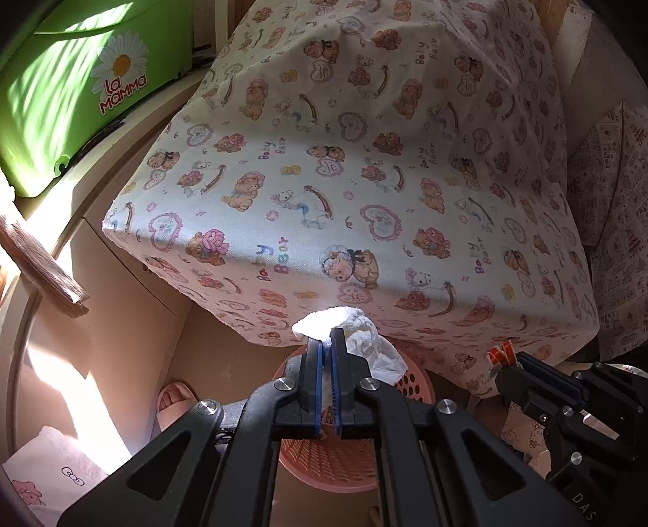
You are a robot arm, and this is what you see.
range to the crumpled white tissue near x=357, y=337 (centimetres): 12.8
range to the red wrapper near x=500, y=351 (centimetres): 10.7
range to point x=152, y=355 (centimetres): 39.2
range to the pink perforated basket near x=332, y=466 (centimetres): 31.3
range to point x=427, y=329 (centimetres): 22.2
range to point x=444, y=404 (centimetres): 6.4
